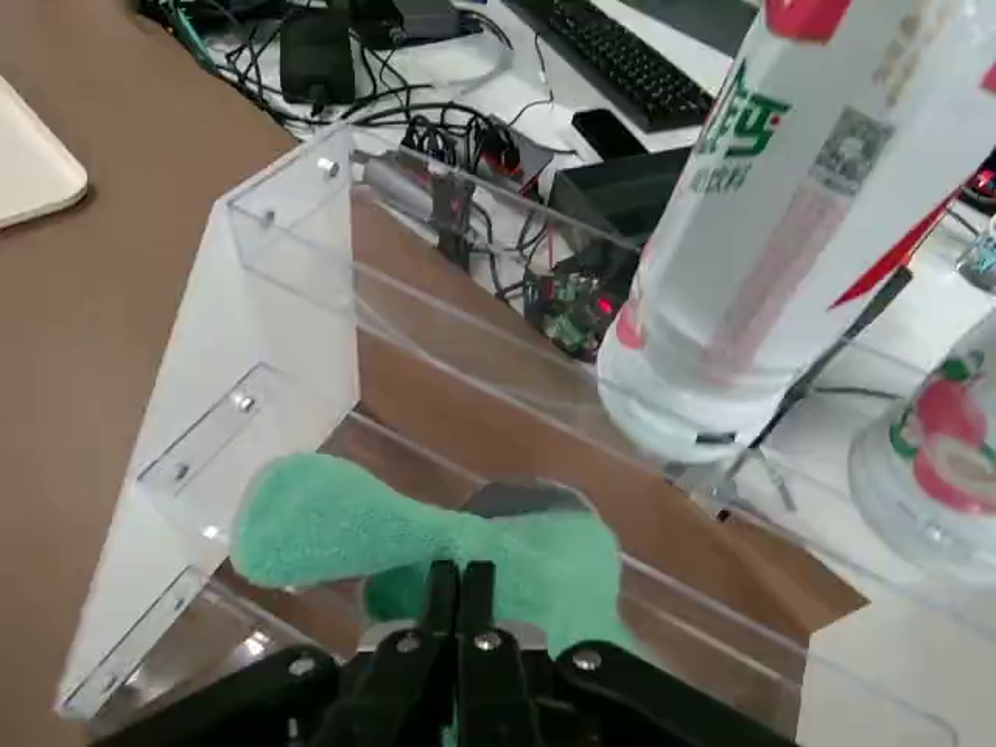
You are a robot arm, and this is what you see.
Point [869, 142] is 31.4 centimetres above the table.
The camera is 36.8 centimetres above the table.
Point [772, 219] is 29.0 centimetres above the table.
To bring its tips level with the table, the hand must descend 21.2 centimetres.
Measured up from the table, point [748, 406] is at 22.7 centimetres.
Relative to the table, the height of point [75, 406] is 0.0 centimetres.
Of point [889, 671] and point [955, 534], point [955, 534] is higher.
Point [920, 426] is 23.2 centimetres above the table.
